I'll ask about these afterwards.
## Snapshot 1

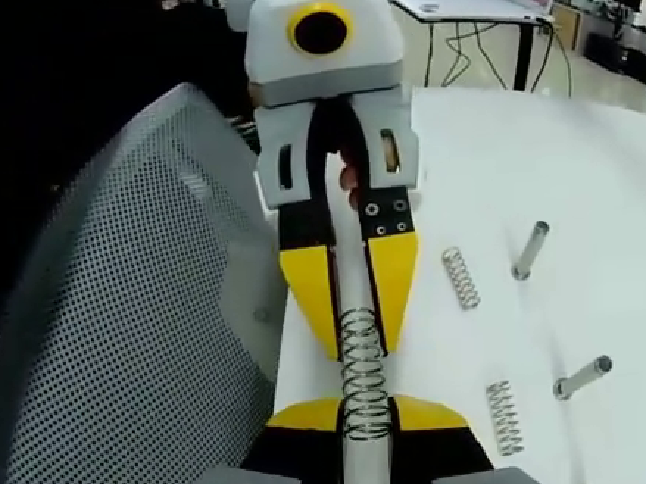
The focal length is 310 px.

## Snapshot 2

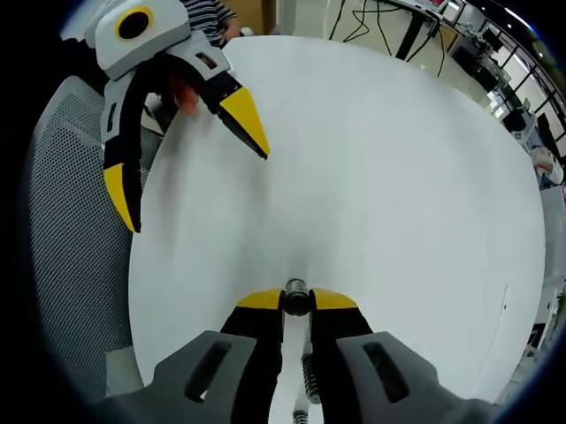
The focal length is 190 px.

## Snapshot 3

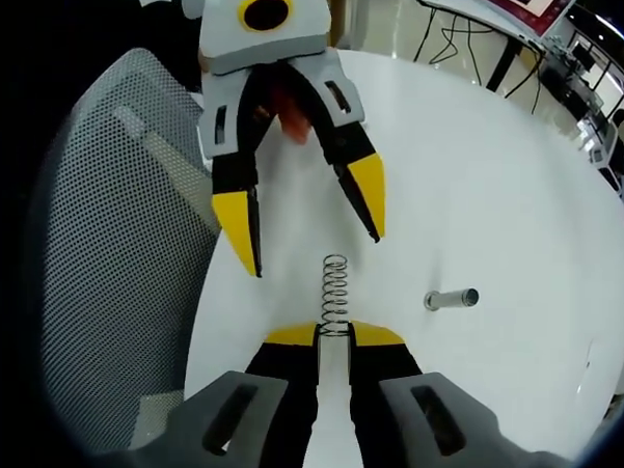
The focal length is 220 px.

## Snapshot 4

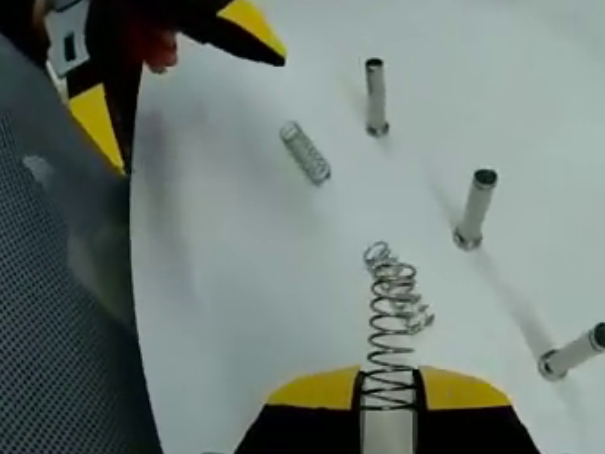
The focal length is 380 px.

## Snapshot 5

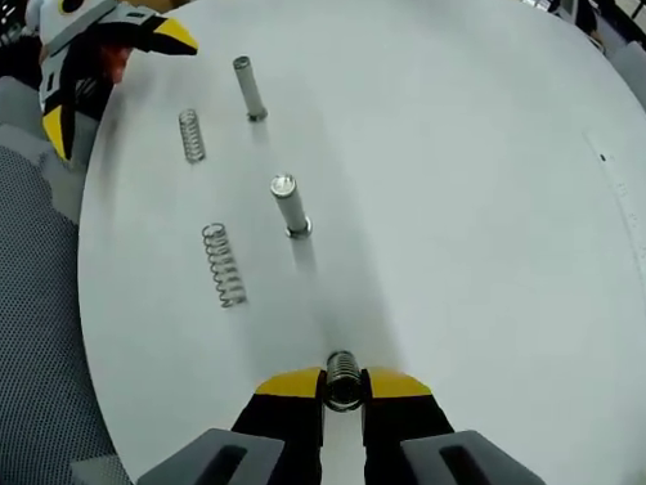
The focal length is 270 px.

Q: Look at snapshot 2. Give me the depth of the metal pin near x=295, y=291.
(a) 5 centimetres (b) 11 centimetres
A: (b)
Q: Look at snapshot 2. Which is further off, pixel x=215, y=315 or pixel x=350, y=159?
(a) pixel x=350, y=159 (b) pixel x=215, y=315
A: (a)
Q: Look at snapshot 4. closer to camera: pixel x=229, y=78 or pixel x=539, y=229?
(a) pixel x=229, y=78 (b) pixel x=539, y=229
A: (b)
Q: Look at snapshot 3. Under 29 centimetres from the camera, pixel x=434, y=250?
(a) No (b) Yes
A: (b)
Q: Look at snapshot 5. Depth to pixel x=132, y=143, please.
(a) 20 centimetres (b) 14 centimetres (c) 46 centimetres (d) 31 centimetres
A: (a)
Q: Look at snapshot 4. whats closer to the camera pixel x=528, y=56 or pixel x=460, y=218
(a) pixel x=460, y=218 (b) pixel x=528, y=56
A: (a)
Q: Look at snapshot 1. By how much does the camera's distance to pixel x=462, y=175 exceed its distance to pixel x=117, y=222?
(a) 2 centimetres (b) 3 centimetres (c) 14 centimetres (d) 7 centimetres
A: (c)
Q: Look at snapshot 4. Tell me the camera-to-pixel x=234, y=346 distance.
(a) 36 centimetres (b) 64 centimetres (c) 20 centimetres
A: (c)
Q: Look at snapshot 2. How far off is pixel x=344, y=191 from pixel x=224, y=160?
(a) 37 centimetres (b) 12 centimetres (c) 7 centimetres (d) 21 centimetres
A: (b)
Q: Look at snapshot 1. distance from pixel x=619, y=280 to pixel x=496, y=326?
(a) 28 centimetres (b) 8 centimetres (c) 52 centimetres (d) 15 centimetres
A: (d)
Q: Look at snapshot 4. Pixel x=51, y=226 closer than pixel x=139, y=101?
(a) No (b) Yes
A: (b)
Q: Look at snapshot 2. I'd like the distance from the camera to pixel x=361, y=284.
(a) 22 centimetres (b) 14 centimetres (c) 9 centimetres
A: (b)
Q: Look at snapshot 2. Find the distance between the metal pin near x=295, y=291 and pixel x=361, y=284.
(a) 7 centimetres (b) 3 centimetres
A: (a)
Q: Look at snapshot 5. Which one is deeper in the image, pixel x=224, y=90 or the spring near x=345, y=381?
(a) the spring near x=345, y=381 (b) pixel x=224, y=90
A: (b)
